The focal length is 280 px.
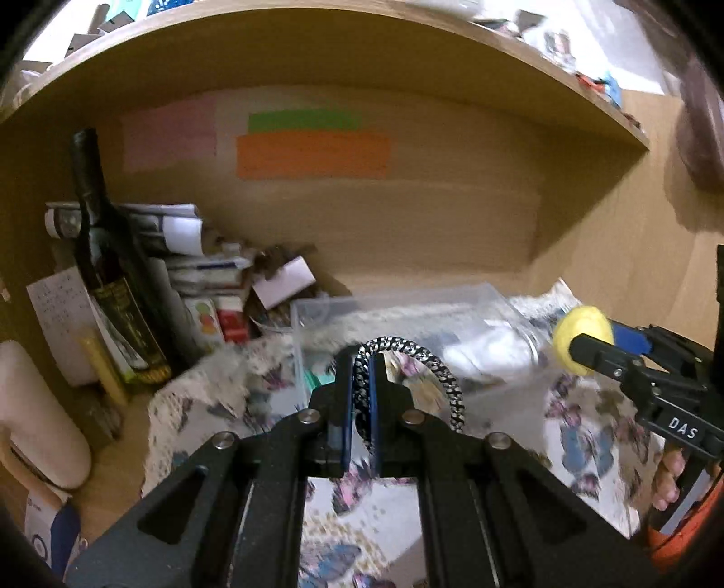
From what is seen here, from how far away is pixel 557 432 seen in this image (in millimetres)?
226

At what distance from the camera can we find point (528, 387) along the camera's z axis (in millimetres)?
224

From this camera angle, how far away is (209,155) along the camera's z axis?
0.949 feet

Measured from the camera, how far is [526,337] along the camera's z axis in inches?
9.72

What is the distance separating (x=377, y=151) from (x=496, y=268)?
315 millimetres

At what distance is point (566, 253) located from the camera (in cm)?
39.7

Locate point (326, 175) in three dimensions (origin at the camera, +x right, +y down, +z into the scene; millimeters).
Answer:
(-47, -155, 345)

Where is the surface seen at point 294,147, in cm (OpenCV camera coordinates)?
(-8.6, -18.6, 31.6)

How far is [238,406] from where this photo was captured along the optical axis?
240 mm

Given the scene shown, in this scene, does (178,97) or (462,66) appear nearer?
(462,66)

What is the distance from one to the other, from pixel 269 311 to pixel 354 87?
12.25 inches

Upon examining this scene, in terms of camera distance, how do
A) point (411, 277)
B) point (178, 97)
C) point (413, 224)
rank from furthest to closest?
point (411, 277), point (413, 224), point (178, 97)

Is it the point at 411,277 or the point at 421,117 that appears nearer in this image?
the point at 421,117

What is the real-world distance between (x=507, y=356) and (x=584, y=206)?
1.069ft

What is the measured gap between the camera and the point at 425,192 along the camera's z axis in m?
0.388

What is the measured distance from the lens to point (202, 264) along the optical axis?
0.257 metres

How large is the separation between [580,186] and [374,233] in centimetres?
37.0

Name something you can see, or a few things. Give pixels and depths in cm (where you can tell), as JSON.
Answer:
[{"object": "clear plastic bin", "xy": [407, 299]}, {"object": "butterfly-print cloth", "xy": [584, 421], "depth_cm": 22.3}]
